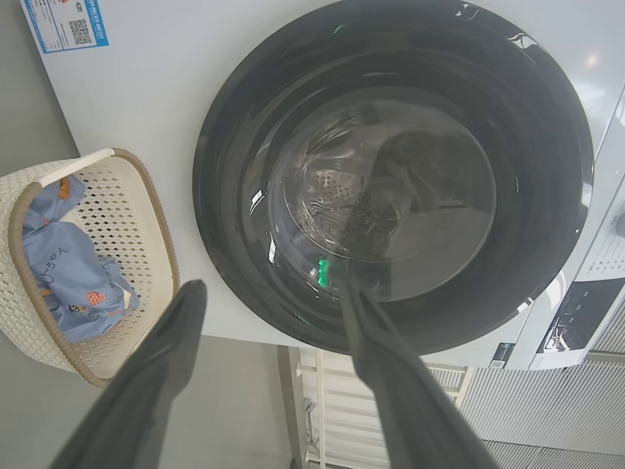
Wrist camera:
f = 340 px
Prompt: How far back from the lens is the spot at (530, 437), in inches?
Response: Depth: 68.3 inches.

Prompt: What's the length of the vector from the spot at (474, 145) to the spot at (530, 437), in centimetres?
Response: The distance is about 195.3 centimetres.

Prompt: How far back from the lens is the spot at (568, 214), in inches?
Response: 15.4 inches.

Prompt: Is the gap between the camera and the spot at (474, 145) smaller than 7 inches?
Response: no

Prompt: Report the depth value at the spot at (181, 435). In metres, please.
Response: 0.839 metres from the camera.

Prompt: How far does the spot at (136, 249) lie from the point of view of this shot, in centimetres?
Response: Estimated at 51.0 centimetres.

